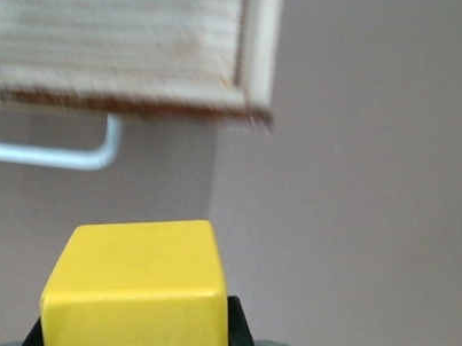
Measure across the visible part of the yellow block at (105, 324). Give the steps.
Actual span: about 4.9 cm
Opposite edges: (41, 324), (226, 324)
Span in pixels = 226 - 41 = 185 px
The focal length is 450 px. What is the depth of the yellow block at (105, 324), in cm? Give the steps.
Depth = focal length * actual span / span in pixels = 450 * 4.9 / 185 = 11.9 cm
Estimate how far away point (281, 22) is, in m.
0.395
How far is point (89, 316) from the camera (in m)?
0.116
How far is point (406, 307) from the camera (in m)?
0.404
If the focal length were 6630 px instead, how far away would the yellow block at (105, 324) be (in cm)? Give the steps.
Depth = focal length * actual span / span in pixels = 6630 * 4.9 / 185 = 175.6 cm
